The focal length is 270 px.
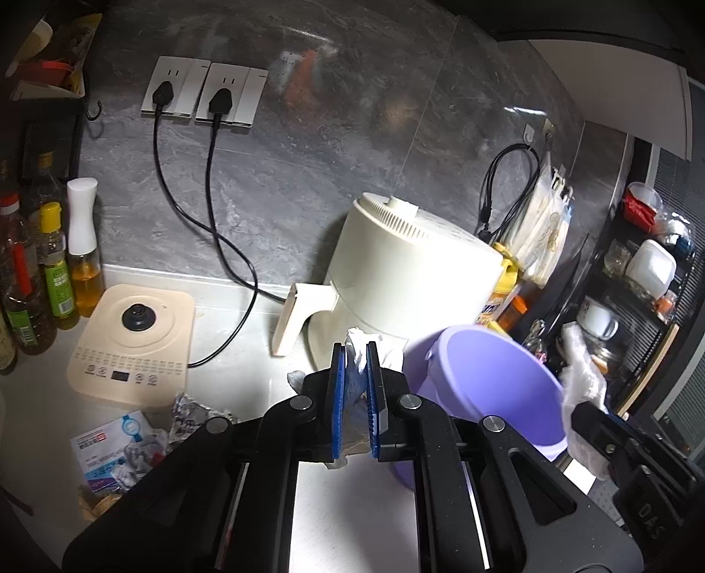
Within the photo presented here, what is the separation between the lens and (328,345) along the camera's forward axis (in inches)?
14.46

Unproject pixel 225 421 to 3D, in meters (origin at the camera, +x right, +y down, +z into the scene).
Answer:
(-0.038, 0.042, 0.067)

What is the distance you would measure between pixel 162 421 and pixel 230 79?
17.05 inches

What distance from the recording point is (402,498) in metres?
0.242

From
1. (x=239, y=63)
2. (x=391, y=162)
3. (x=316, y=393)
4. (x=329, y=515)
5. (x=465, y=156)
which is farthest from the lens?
(x=465, y=156)

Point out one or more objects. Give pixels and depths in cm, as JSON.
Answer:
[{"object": "pale bench", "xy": [229, 393], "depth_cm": 30.4}]

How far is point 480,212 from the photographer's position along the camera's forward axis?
556mm

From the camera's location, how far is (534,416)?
0.259 m

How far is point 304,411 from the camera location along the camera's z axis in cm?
7.5

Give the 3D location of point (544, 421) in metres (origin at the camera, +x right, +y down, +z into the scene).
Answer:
(0.236, 0.170, 0.238)

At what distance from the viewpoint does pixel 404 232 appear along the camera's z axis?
0.878ft

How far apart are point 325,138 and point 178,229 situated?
10.67 inches

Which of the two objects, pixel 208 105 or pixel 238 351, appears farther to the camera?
pixel 238 351

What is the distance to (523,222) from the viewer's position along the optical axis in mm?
547

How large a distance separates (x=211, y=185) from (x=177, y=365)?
0.845ft

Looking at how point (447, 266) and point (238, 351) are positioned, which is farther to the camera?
point (238, 351)

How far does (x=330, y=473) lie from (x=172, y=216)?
41.8cm

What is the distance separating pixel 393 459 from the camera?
0.213ft
